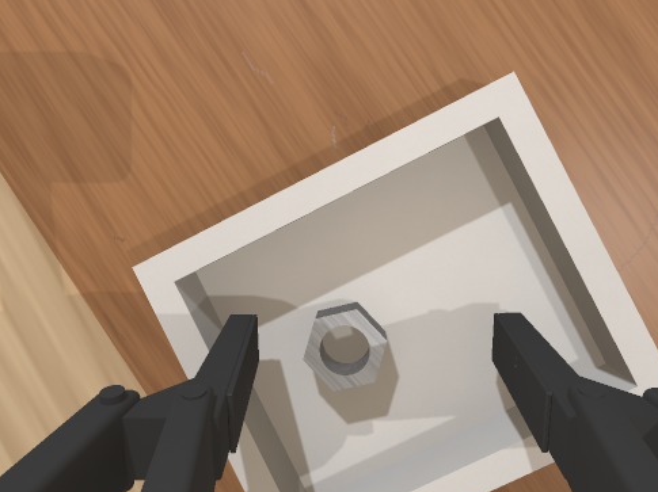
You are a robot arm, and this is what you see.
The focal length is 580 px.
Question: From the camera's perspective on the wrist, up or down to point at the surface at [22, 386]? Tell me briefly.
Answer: Down.

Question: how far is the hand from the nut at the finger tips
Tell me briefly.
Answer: I estimate 1.4 cm.

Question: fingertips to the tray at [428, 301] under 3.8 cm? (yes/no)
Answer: Yes.

